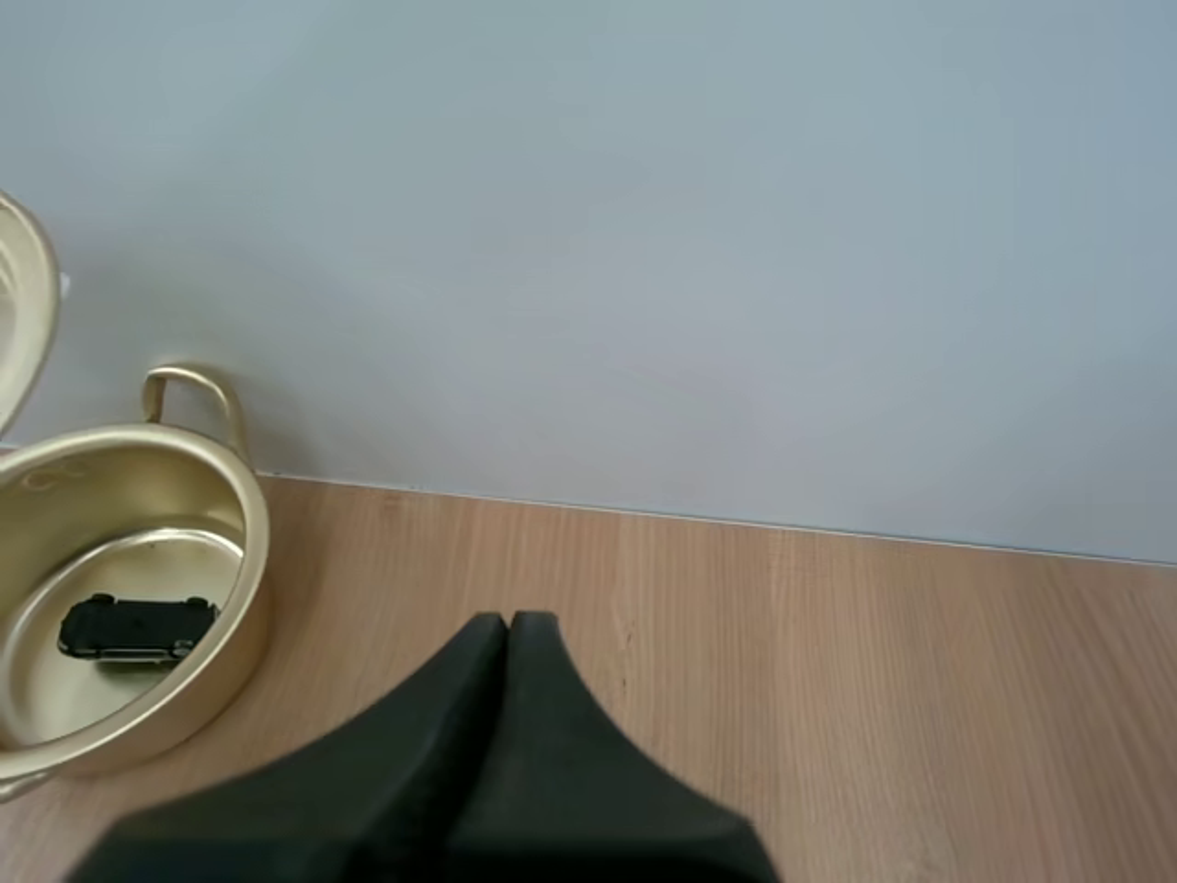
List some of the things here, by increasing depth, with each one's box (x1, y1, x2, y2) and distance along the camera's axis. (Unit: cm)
- gold pot lid: [0, 191, 61, 436], 21.1 cm
- black toy car: [59, 594, 219, 662], 33.2 cm
- gold metal pot: [0, 364, 269, 802], 37.2 cm

